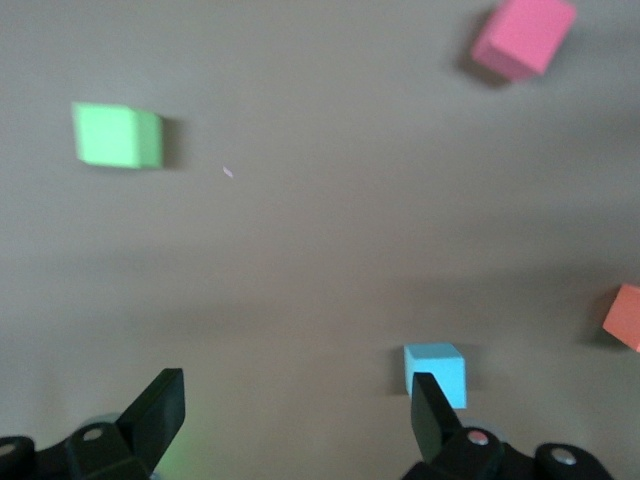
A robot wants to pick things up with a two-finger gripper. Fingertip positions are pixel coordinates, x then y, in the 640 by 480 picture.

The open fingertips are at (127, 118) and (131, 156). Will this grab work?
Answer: No

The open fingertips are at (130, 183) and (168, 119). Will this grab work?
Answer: No

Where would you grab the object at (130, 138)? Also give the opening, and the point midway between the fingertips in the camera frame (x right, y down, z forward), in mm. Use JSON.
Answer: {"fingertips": [[110, 99], [128, 174]], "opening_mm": 82, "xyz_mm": [-227, -119, 429]}

